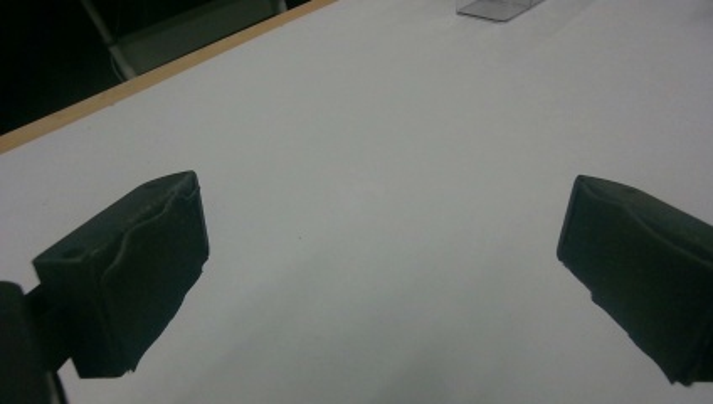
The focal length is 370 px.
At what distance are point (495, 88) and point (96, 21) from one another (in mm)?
1593

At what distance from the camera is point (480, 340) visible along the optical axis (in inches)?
5.51

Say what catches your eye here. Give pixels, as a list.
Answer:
- organizer (495, 7)

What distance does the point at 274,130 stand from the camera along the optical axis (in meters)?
0.266

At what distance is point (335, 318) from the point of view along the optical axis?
0.155 metres

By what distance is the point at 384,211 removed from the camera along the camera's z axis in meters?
0.195

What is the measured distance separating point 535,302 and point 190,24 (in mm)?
1836

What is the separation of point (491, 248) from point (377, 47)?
245 millimetres

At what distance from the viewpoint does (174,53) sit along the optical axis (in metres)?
1.597

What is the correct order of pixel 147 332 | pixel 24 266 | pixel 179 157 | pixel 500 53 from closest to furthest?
1. pixel 147 332
2. pixel 24 266
3. pixel 179 157
4. pixel 500 53

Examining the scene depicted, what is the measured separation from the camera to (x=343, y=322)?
0.504ft

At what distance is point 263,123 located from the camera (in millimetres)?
276

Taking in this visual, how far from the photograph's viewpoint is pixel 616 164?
19.4 centimetres

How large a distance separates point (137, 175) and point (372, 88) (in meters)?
0.184

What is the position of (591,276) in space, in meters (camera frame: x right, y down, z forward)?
(0.052, 0.017, 0.079)

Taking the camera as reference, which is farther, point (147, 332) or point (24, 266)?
point (24, 266)

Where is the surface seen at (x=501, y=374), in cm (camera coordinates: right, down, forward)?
(5.3, 6.3, 13.1)
